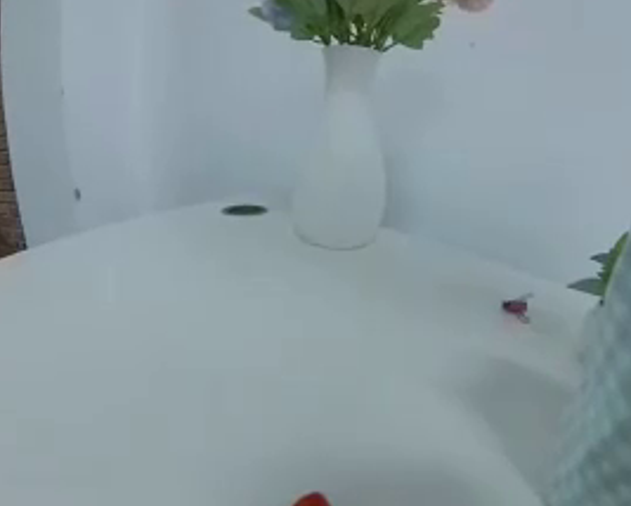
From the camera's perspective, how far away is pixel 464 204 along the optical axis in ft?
1.938

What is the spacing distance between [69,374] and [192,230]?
0.289 meters

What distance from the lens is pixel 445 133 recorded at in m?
0.582

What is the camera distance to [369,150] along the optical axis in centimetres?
38.2

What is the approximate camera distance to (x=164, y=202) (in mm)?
968

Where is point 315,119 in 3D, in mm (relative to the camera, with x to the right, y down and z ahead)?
(-3, -248, 686)

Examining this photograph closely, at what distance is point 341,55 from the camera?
35.2cm

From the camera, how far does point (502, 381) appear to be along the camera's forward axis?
0.615 feet

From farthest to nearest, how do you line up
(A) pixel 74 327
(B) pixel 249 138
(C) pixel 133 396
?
(B) pixel 249 138, (A) pixel 74 327, (C) pixel 133 396

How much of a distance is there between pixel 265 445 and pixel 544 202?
1.862 feet

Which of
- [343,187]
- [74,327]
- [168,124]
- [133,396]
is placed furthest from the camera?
[168,124]

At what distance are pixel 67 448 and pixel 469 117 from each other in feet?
2.070

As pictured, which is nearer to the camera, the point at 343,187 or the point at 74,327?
the point at 74,327

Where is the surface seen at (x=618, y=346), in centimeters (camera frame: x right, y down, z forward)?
(9.7, 2.3, 8.9)

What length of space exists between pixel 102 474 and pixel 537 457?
0.654 feet

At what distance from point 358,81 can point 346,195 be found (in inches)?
4.47

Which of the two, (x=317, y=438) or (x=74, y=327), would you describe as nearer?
(x=317, y=438)

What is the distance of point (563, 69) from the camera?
465 millimetres

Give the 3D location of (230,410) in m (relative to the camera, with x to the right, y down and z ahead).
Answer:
(-0.043, 0.073, 0.159)

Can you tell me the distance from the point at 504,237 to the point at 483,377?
442mm

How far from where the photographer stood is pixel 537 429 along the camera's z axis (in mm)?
148

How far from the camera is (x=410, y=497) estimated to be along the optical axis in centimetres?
11.2

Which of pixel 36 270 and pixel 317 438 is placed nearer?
pixel 317 438
